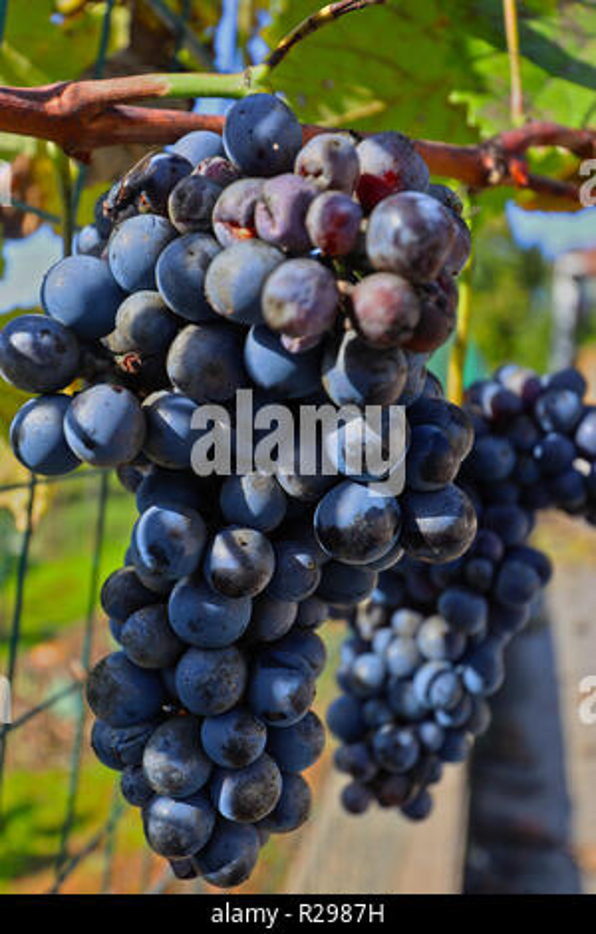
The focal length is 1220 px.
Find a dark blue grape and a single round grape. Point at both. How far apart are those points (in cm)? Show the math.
Dark blue grape: pixel (187, 277), depth ≈ 23.8 cm
Single round grape: pixel (410, 237), depth ≈ 21.6 cm
Offset across the image ≈ 4.2 cm
Depth offset = 23.8 - 21.6 = 2.2 cm
Total distance = √(offset across the image² + depth offset²) = √(4.2² + 2.2²) = 4.7 cm
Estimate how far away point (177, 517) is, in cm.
25.4
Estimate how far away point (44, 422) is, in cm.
24.9
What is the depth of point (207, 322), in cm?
24.4
